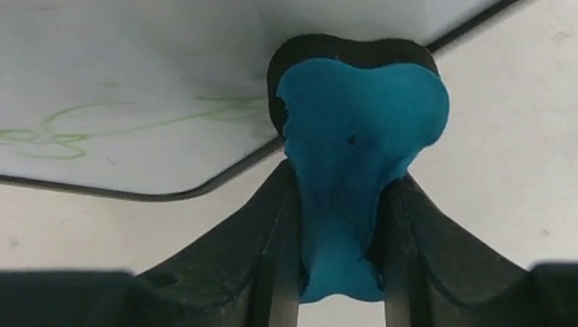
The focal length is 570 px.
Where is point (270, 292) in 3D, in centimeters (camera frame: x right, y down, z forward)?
(-0.2, 1.9, 8.6)

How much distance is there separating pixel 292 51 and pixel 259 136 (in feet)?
0.331

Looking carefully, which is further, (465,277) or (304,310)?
(304,310)

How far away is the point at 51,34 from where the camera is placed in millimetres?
174

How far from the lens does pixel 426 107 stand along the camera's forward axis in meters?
0.111

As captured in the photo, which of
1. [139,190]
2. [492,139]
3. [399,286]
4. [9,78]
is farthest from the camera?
[492,139]

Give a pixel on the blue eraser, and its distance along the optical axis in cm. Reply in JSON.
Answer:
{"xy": [352, 118], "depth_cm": 11.3}

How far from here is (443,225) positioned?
0.098 m

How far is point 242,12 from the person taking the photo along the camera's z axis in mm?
184

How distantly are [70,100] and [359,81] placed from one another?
0.115 meters

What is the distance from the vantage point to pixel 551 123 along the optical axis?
0.805ft

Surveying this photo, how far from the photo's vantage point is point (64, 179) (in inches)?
7.95

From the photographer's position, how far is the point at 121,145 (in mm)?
200

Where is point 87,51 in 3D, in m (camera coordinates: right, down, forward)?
(-0.062, -0.035, 0.180)

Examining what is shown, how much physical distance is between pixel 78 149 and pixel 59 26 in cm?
4.3

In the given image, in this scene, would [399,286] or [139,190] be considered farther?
[139,190]

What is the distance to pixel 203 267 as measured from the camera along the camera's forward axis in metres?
0.084

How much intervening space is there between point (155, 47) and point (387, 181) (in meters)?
0.098
